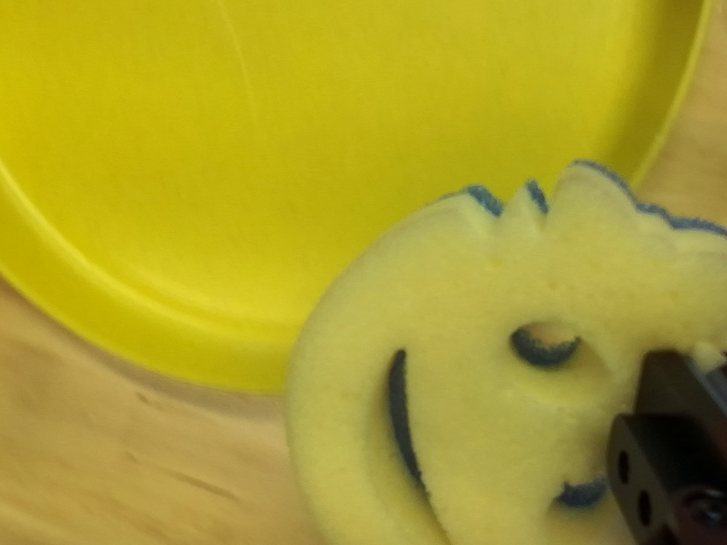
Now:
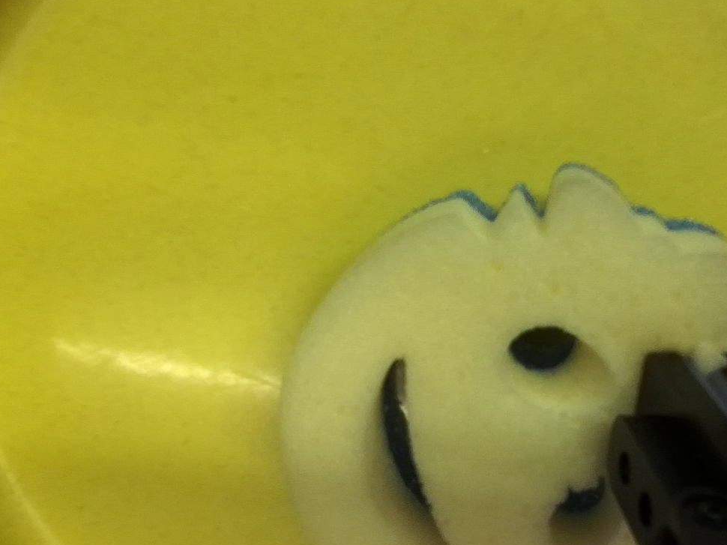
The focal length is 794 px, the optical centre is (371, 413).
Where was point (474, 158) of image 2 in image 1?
out of view
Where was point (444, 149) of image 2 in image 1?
out of view
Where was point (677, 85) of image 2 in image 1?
out of view
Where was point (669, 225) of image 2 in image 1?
moved
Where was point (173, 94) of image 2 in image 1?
out of view
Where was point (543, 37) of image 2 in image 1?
out of view
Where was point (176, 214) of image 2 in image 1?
out of view
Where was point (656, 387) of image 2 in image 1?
on the gripper
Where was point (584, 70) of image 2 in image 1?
out of view
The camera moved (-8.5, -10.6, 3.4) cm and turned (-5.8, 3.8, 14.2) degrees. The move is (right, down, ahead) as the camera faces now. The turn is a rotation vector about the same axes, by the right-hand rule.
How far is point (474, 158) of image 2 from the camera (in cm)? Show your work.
Same point in image 1: out of view, so can't triangulate
Depth ~ 18.7 cm
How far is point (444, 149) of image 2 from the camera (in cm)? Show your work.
Same point in image 1: out of view, so can't triangulate
Depth ~ 18.6 cm
